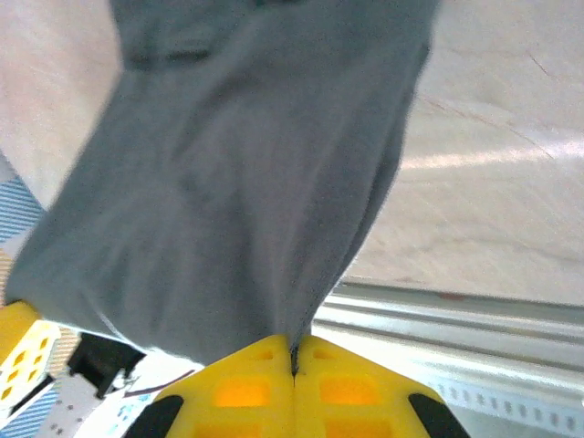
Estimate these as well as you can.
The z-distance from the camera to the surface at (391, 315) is 33 centimetres.
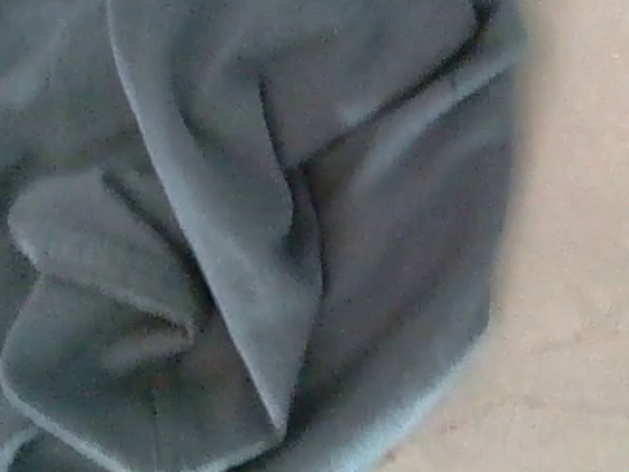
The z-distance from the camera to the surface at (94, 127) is 22 centimetres.
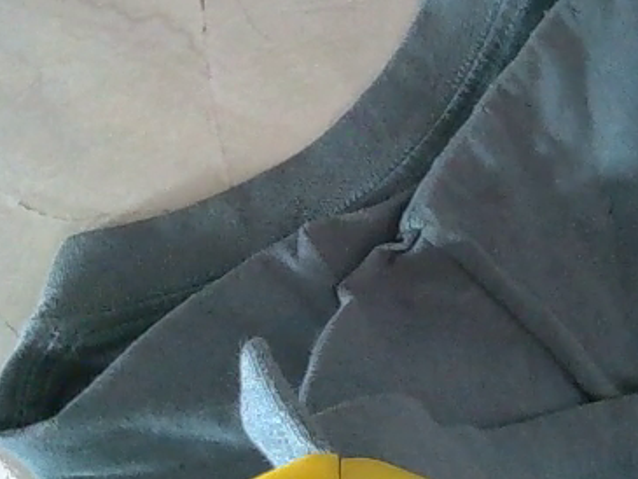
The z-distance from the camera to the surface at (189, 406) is 19 centimetres.
